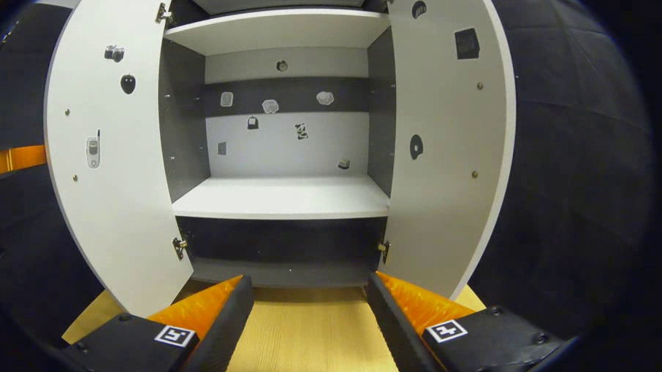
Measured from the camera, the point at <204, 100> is 56 cm away.
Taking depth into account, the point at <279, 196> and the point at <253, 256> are 20 cm apart.
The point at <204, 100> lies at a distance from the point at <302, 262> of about 58 cm.
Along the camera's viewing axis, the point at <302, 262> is 55 cm out.
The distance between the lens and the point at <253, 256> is 56 cm.
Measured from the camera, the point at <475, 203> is 20 cm away.
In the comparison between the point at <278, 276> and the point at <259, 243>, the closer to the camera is the point at <278, 276>.
